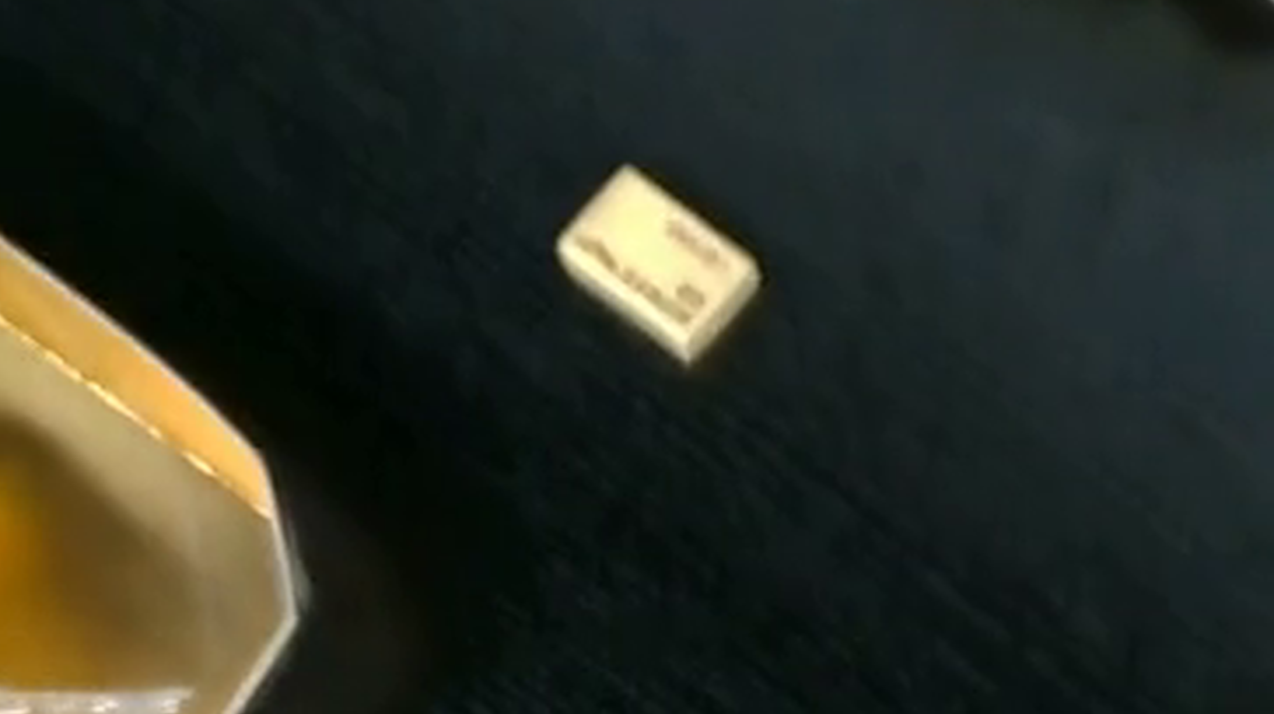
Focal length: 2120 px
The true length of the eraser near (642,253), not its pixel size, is 0.04 m.
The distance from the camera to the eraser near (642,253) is 0.43 m.
